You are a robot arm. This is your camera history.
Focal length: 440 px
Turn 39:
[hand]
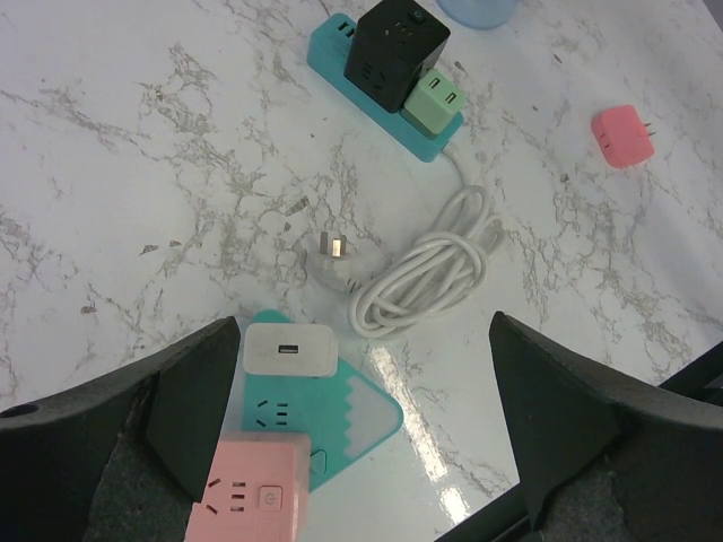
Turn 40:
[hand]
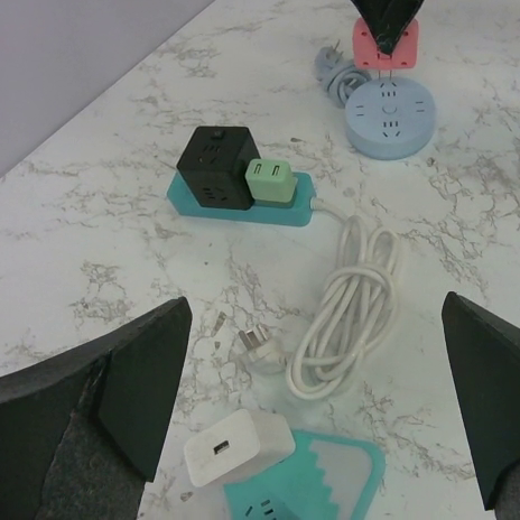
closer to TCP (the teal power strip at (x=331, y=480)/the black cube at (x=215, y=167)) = the teal power strip
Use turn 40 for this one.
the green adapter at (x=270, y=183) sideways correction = left by 1.7 inches
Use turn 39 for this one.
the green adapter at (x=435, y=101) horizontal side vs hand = right
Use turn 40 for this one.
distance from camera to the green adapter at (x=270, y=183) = 16.2 inches
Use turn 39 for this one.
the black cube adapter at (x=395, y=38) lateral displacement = right by 0.9 inches
